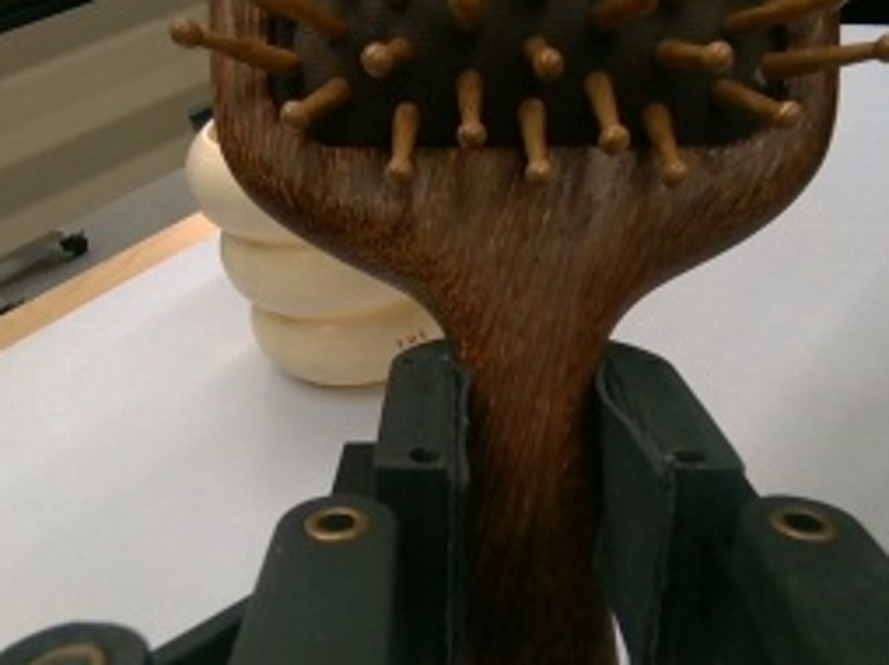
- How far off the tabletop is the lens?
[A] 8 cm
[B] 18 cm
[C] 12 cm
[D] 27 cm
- B
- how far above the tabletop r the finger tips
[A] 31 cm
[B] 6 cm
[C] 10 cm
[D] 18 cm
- C
